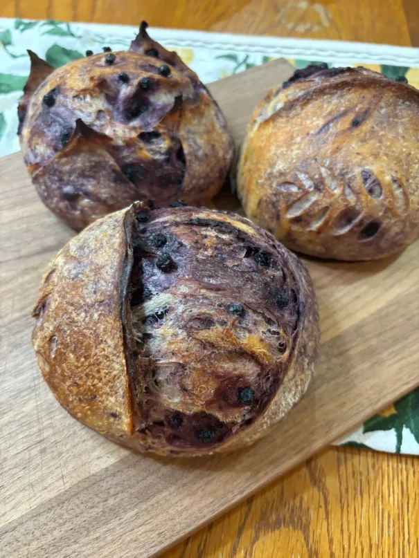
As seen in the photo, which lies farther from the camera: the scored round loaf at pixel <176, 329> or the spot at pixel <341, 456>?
the spot at pixel <341, 456>
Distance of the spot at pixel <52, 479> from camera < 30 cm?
no
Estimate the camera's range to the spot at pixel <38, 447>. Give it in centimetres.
42 cm
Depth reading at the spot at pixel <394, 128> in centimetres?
46 cm
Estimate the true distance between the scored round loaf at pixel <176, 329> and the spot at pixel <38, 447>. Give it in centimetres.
12 cm
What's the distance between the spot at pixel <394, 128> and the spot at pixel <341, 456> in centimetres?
21 cm
